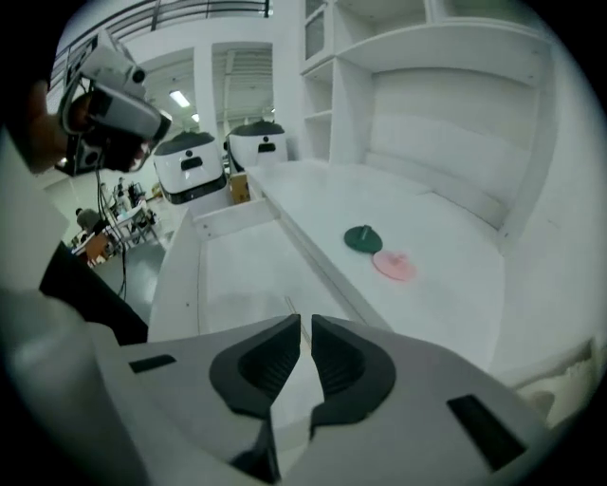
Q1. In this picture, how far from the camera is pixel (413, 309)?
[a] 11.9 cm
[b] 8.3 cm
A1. a

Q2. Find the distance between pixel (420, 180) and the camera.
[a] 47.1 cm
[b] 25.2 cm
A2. a

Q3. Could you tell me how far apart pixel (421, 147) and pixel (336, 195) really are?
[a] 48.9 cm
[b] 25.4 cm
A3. a

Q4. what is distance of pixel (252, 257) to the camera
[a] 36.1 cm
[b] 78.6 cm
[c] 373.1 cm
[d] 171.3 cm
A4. a

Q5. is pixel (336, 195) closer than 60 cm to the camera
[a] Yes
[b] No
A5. a

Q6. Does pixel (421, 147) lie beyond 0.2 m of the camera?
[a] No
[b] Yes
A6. b

